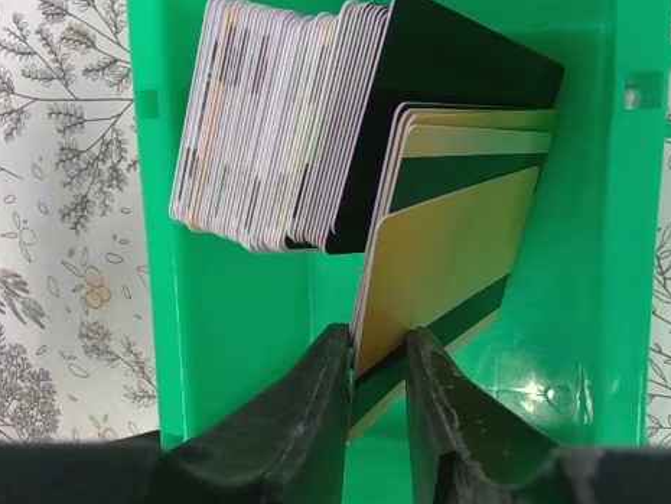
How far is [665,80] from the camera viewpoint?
0.112 meters

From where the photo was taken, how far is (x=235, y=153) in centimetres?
14.4

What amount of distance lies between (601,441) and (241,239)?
9.1cm

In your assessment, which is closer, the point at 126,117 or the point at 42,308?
the point at 126,117

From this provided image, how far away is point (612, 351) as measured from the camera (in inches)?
4.91

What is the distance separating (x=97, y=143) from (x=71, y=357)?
9.6cm

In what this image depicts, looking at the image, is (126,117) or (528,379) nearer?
(528,379)

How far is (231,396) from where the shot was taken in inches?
7.13

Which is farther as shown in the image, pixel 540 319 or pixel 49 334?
pixel 49 334

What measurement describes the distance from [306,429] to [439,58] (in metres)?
0.088

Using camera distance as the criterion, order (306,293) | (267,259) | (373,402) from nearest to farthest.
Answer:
(373,402), (267,259), (306,293)

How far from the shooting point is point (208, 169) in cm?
14.7

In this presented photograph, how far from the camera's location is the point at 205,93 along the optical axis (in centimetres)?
14.4

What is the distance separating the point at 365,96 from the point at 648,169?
0.057m

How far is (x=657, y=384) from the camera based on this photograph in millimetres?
195

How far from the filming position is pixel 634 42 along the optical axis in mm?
112

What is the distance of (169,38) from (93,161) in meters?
0.125

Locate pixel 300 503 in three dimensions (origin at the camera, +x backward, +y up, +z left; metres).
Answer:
(-0.070, -0.028, 0.004)

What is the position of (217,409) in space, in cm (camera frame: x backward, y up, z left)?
(-17.5, -4.4, 3.2)

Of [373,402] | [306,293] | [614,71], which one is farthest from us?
[306,293]

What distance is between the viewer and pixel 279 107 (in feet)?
0.452

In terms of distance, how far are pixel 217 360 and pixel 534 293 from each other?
10.5 centimetres

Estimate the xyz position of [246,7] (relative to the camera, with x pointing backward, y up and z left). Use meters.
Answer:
(-0.137, 0.053, 0.019)
